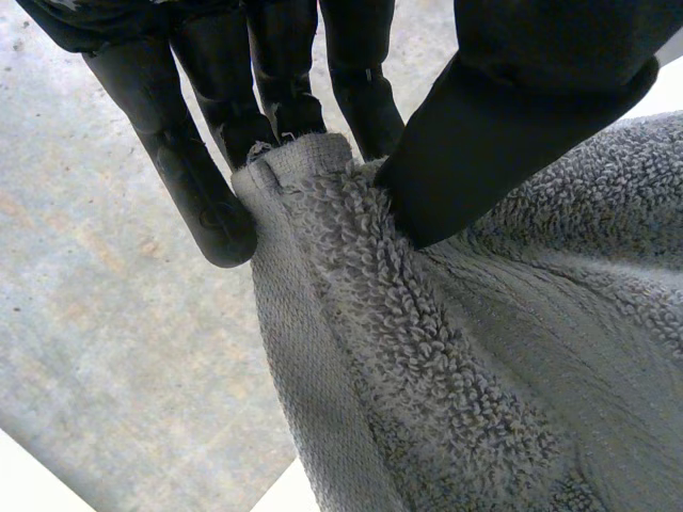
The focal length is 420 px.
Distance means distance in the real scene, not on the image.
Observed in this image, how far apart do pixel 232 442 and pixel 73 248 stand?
1.274 ft

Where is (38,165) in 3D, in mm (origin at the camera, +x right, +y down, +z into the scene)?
(-461, -142, 630)

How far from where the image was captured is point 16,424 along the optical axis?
594mm

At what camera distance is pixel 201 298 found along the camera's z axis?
2.207ft

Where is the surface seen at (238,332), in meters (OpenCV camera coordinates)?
(-0.169, 0.119, 0.682)

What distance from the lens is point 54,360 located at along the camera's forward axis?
612 millimetres

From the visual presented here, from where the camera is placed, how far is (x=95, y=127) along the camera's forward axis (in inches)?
25.82

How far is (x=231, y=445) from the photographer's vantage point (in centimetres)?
66.2

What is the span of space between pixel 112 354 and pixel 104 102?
1.305ft

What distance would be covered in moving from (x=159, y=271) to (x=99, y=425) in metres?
0.24

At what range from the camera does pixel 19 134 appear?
0.63m

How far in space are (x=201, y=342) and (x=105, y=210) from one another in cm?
25.5

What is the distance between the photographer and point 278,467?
675 mm

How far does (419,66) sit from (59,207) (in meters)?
0.68

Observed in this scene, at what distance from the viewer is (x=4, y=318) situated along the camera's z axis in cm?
60.1

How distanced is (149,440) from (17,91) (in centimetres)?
56.9

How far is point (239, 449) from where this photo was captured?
0.67 meters

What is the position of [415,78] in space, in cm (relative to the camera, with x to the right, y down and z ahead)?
(14.2, -35.2, 81.0)
